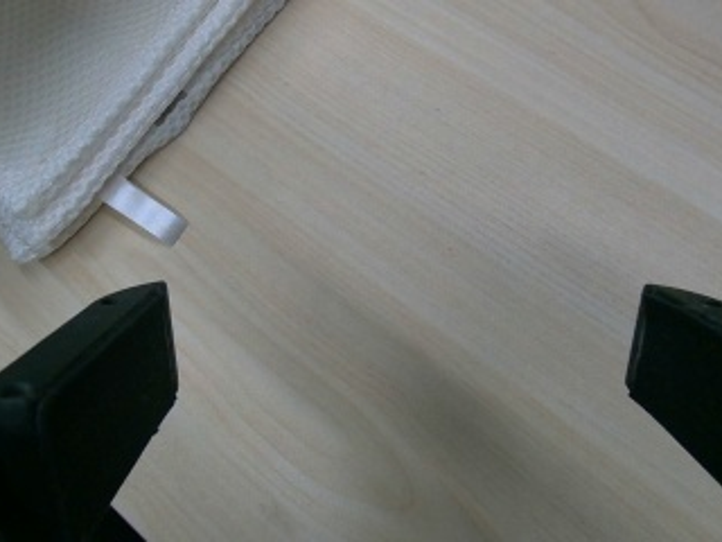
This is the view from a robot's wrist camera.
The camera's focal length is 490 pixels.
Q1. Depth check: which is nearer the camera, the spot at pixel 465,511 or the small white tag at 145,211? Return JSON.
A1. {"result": "spot at pixel 465,511"}

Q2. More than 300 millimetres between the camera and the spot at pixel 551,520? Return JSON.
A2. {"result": false}

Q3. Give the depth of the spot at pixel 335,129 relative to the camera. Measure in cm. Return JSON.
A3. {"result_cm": 17.6}

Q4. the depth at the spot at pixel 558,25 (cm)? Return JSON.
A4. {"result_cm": 17.5}

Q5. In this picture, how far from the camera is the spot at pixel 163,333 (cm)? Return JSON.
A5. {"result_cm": 8.8}

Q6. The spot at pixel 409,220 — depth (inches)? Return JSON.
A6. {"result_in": 6.5}

